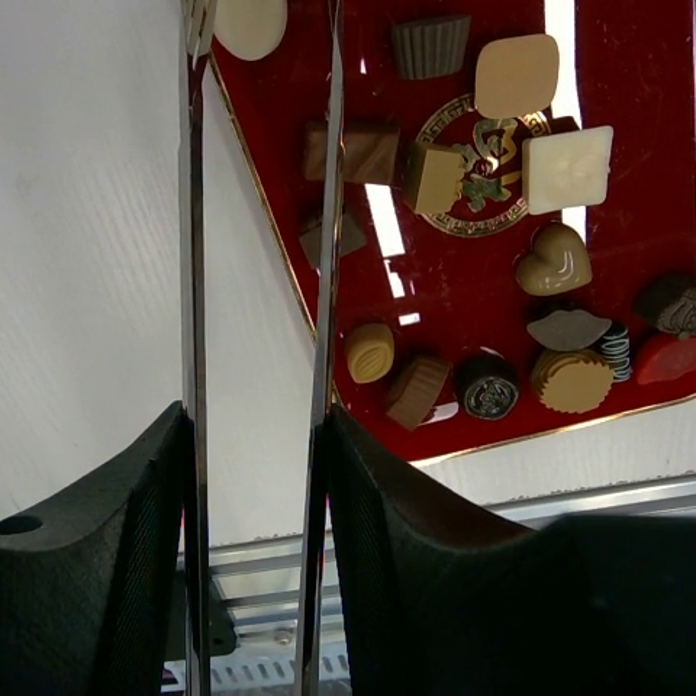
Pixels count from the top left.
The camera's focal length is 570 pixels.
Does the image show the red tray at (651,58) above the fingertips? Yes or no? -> Yes.
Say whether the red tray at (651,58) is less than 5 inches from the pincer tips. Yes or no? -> No.
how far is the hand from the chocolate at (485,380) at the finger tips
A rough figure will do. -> roughly 14 centimetres
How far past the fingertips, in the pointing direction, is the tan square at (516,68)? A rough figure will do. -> 11 centimetres more.
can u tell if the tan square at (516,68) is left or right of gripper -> Going by the photo, right.
